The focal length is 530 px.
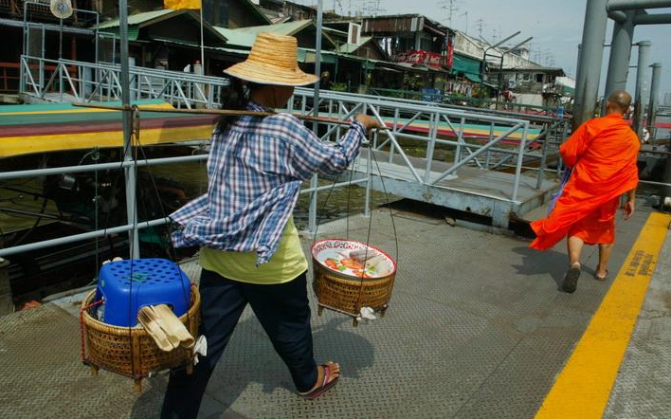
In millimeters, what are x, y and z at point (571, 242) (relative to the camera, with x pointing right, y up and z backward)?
(1951, -271, -4355)

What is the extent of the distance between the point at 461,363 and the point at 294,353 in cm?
116

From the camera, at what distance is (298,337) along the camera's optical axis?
2326 mm

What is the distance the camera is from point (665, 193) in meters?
7.27

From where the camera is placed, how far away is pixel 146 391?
2.58 metres

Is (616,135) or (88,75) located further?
(88,75)

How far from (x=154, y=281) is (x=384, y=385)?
55.5 inches

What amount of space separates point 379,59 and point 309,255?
2691 centimetres

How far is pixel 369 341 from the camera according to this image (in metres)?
3.23

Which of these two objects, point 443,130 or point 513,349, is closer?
point 513,349

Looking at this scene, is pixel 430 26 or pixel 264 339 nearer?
pixel 264 339

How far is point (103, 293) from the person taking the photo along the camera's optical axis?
191 cm

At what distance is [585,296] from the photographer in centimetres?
419

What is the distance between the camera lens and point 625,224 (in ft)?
21.5

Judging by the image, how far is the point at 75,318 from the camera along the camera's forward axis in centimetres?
324

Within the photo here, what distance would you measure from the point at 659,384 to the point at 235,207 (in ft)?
8.29

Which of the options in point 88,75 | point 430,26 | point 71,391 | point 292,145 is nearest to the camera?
point 292,145

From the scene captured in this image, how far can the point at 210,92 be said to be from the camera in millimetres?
9900

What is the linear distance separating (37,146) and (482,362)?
3.46m

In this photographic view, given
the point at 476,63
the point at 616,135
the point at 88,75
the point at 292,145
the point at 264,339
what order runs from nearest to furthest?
the point at 292,145 < the point at 264,339 < the point at 616,135 < the point at 88,75 < the point at 476,63

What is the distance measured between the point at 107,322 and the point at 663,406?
2685mm

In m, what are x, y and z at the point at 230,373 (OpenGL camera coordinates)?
(-0.55, -0.87, -2.79)

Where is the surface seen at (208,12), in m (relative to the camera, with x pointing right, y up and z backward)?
(-5.80, 8.94, -24.07)
